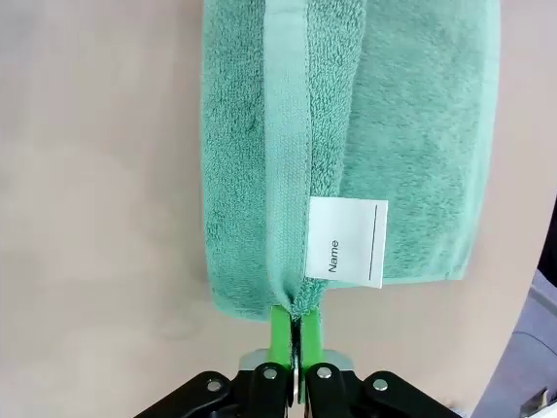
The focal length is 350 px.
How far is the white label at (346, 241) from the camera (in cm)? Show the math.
Real size ≈ 3.0 cm
Endpoints: (307, 238), (384, 244)
Apparent size = √((384 - 307)² + (244 - 238)²) = 77 px
Depth = focal length × real size / apparent size = 350 × 3.0 / 77 = 13.6 cm
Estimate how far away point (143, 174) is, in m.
0.20
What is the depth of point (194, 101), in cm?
18.6
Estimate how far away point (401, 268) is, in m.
0.26
